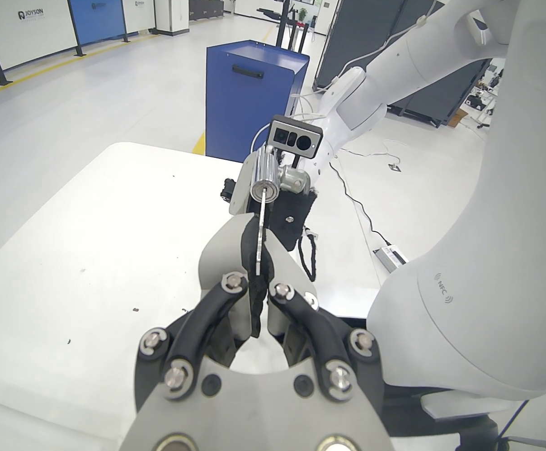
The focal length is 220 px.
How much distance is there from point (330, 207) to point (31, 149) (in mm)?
2313

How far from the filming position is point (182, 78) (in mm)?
2986

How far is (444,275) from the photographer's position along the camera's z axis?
26.6 cm

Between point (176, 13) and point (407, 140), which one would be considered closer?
point (407, 140)

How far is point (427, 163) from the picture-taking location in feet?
8.978

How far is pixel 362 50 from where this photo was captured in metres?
3.170

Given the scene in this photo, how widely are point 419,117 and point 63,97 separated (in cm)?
535.7

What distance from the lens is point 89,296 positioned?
342 mm

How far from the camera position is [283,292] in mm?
87

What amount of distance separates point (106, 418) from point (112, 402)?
0.019 metres

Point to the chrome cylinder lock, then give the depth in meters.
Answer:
(265, 176), 0.149 meters

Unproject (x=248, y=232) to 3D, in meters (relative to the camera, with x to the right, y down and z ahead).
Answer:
(-0.014, 0.004, 0.122)

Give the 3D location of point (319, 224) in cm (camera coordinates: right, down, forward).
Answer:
(32.9, -0.6, 154.7)

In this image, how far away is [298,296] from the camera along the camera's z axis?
8.8 cm

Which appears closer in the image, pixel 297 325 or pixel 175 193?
pixel 297 325

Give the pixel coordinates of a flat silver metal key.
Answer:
(260, 237)

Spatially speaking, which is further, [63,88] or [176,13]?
[176,13]

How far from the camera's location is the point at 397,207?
190.9 centimetres

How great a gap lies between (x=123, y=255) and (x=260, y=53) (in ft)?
3.827
